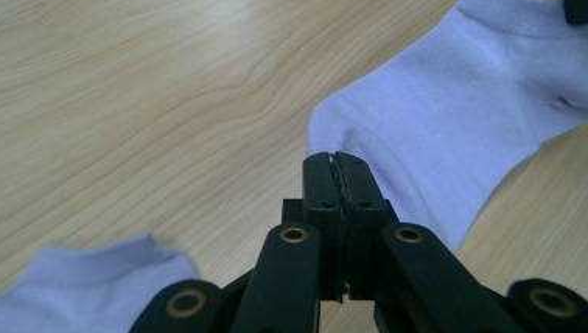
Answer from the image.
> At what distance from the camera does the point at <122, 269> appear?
Maybe 15.8 cm.
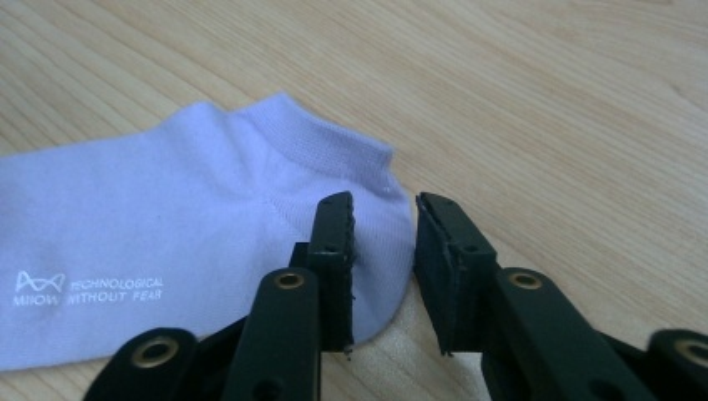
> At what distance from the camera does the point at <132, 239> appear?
Maybe 10.0 cm.
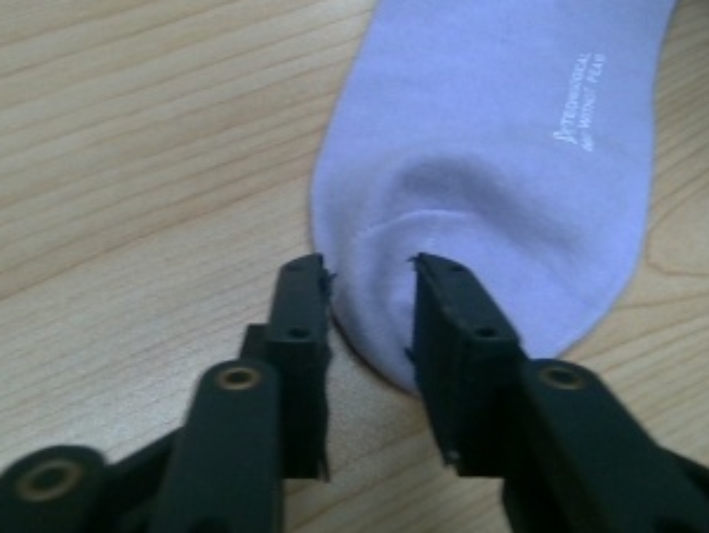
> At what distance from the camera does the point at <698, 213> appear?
Maybe 13.8 cm.
